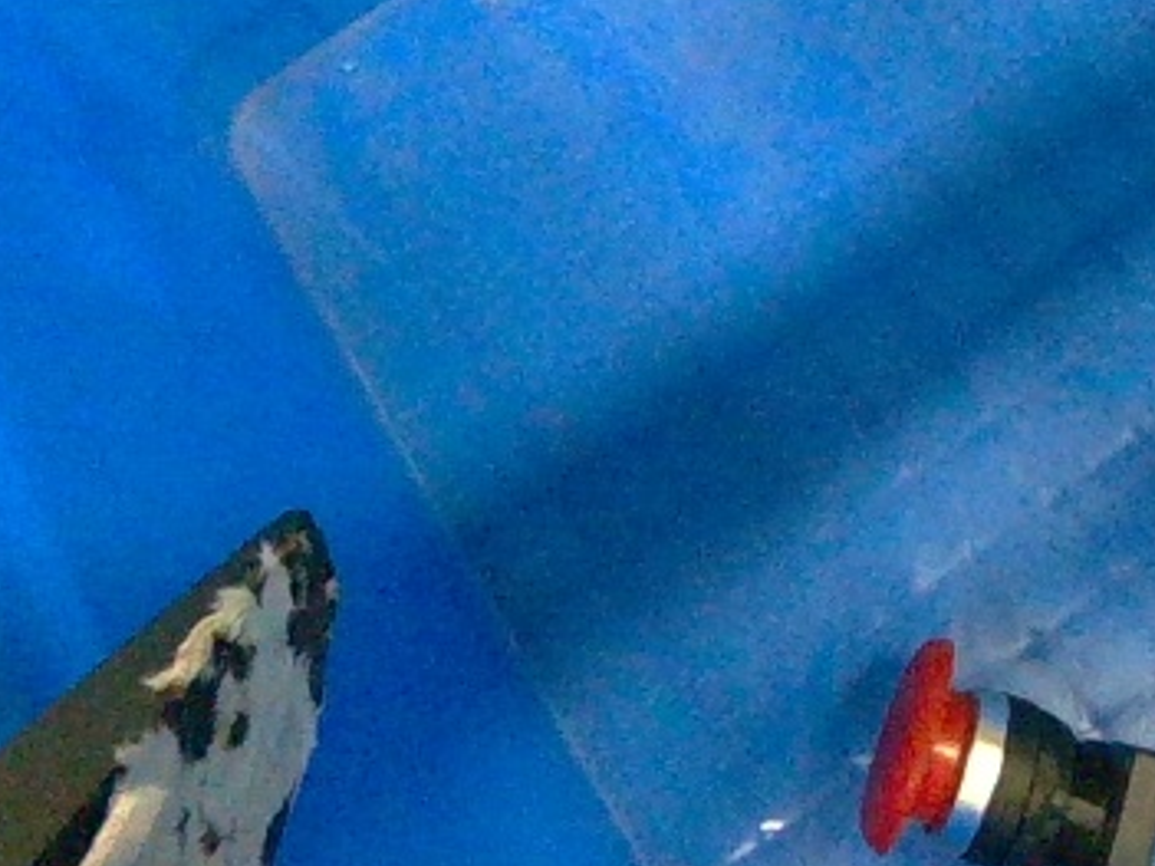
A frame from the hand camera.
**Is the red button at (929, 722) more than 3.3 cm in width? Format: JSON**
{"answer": false}

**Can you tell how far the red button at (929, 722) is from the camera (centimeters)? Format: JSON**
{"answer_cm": 22.8}

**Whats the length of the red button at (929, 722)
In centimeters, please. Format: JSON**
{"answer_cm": 3.5}

